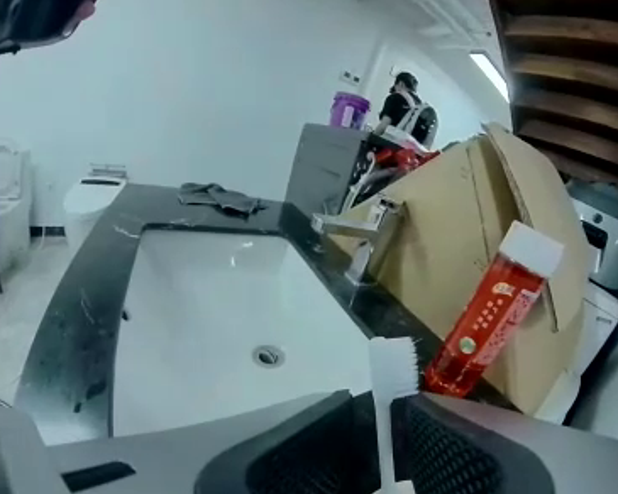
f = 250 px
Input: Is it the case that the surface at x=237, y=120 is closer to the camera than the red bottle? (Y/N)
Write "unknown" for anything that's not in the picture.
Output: N
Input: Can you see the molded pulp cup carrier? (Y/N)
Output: N
